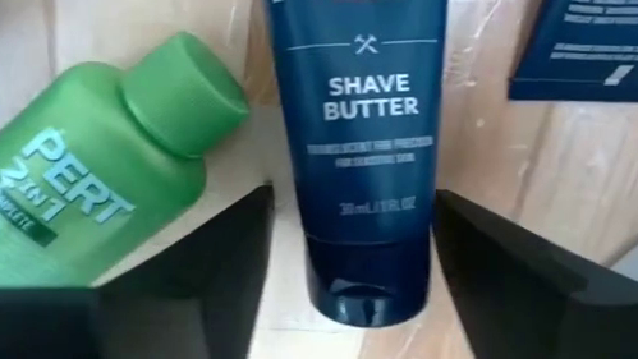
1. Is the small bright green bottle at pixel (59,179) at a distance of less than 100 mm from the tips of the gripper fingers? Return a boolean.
true
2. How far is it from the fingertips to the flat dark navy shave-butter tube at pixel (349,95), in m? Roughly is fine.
0.04 m, roughly.
